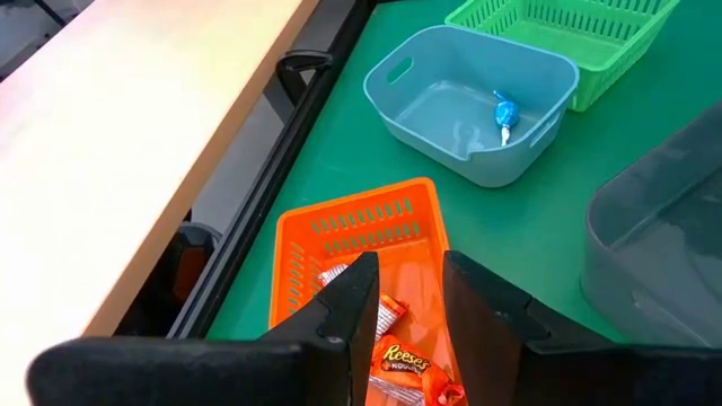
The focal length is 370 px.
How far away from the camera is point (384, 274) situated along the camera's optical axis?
27.5cm

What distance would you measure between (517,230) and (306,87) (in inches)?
12.26

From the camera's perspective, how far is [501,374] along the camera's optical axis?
0.218 ft

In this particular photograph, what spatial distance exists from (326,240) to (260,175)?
0.124 m

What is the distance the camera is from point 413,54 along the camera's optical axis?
340mm

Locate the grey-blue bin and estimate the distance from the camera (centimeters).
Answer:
(475, 107), 33.6 centimeters

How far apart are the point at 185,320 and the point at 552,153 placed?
0.324 metres

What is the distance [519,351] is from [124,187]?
18.22 inches

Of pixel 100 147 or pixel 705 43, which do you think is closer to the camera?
pixel 705 43

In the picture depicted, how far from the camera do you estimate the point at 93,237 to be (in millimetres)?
378

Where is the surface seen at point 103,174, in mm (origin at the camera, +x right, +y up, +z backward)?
(-318, 40, -441)

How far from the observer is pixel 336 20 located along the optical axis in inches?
19.15

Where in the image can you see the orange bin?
[358, 244]

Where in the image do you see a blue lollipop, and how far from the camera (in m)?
[503,115], 0.304 m

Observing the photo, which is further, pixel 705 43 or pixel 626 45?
pixel 705 43

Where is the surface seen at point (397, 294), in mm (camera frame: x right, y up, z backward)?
(24, -63, -263)

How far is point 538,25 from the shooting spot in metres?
0.372

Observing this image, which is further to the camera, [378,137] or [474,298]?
[378,137]

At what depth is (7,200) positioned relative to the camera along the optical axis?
1.569 ft

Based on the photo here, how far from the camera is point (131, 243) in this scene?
35.5cm
